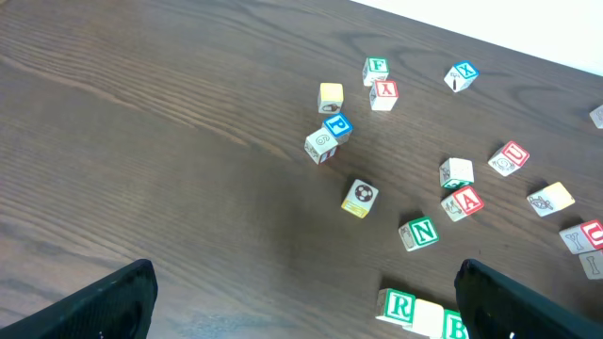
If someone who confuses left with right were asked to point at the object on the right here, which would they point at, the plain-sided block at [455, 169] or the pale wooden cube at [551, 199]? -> the plain-sided block
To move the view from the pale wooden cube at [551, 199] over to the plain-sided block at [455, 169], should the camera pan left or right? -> left
